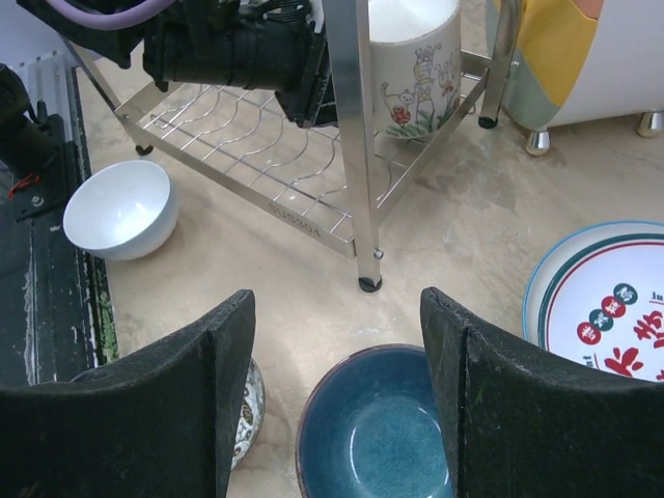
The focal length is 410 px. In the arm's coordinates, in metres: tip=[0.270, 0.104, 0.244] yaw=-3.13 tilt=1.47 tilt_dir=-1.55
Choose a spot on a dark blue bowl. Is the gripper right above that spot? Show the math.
Dark blue bowl: pixel (379, 436)
Spot straight below the gripper: (377, 418)
Gap right in the image: about 0.001 m
Gap up in the image: about -0.013 m
Image right, in the arm's axes = (cos(yaw), sin(yaw)) = (cos(-3.13), sin(-3.13)) = (-1.000, -0.012)
Image up, in the arm's axes = (-sin(yaw), cos(yaw)) = (0.012, -1.000)
Move = gap right * image right + gap up * image up = 0.001 * (-1.000, -0.012) + (-0.013) * (0.012, -1.000) = (-0.001, 0.013) m
Target = tip + move = (0.270, 0.104) + (-0.001, 0.013) = (0.269, 0.117) m
Length of the move = sqrt((-0.001)^2 + 0.013^2) = 0.013 m
Lined up (within 0.02 m)? 0.013 < 0.02, so yes
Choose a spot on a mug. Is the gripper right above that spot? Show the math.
Mug: pixel (415, 74)
Spot straight below the gripper: (377, 418)
Gap right in the image: about 0.058 m
Gap up in the image: about 0.269 m
Image right, in the arm's axes = (cos(yaw), sin(yaw)) = (cos(-3.13), sin(-3.13)) = (-1.000, -0.012)
Image up, in the arm's axes = (-sin(yaw), cos(yaw)) = (0.012, -1.000)
Move = gap right * image right + gap up * image up = 0.058 * (-1.000, -0.012) + 0.269 * (0.012, -1.000) = (-0.055, -0.270) m
Target = tip + move = (0.270, 0.104) + (-0.055, -0.270) = (0.215, -0.166) m
Length of the move = sqrt((-0.055)^2 + (-0.270)^2) = 0.276 m
Lined up (within 0.02 m)? 0.276 >= 0.02, so no
